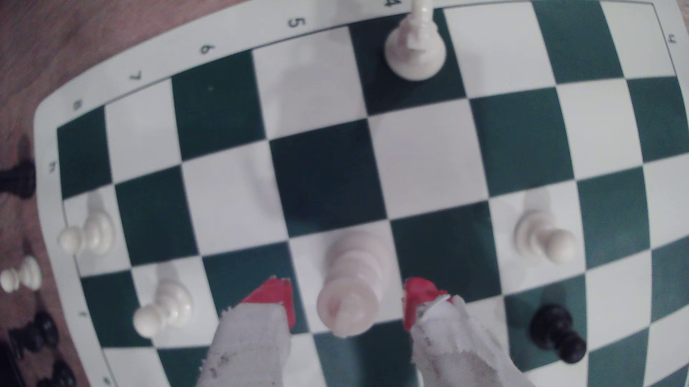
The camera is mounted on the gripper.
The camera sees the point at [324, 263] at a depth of 16.3 centimeters.
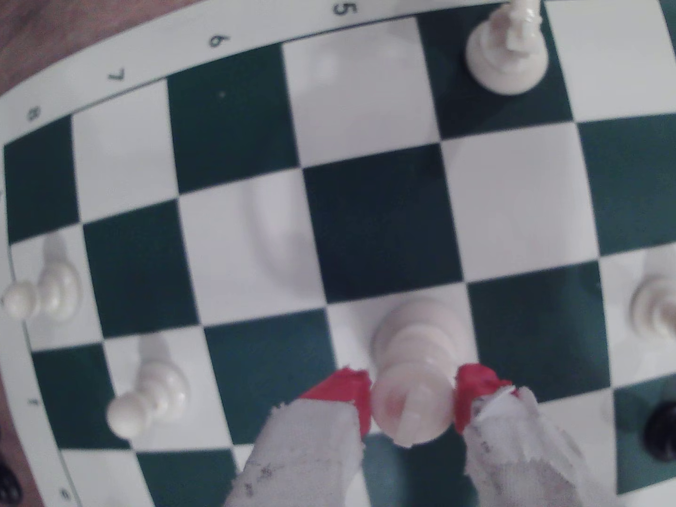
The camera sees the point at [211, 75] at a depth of 15.8 centimeters.
